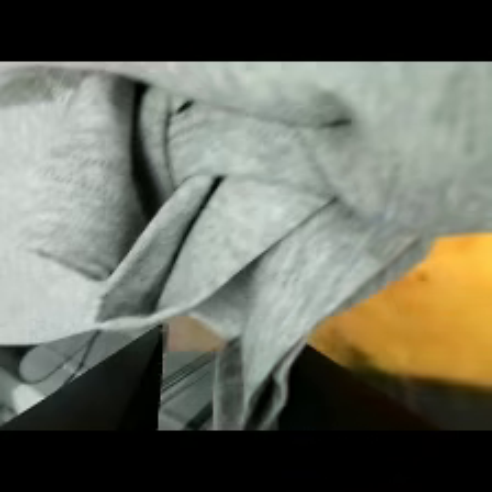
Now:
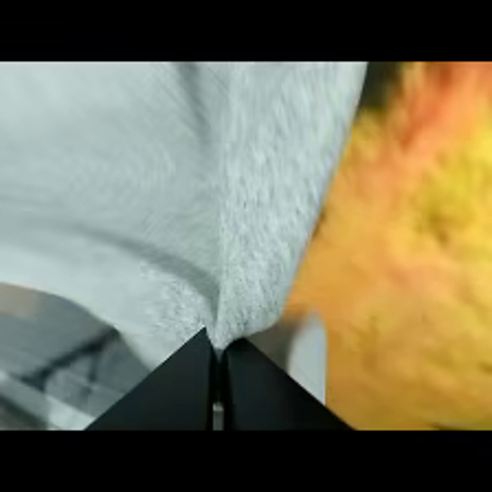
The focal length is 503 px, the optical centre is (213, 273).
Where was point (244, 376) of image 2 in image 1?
on the gripper
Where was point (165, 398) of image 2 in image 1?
on the gripper
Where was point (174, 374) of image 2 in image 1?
on the gripper
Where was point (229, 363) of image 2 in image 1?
on the gripper
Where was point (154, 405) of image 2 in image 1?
on the gripper
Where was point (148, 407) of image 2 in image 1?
on the gripper
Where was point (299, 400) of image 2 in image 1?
on the gripper
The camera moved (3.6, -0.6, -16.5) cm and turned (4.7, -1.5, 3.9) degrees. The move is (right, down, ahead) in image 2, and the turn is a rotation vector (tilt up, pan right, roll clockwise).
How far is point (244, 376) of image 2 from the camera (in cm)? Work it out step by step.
Same point in image 1: it moves with the camera, so can't triangulate
Estimated depth ≈ 15.0 cm
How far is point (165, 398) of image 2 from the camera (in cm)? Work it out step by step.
Same point in image 1: it moves with the camera, so can't triangulate
Estimated depth ≈ 13.5 cm
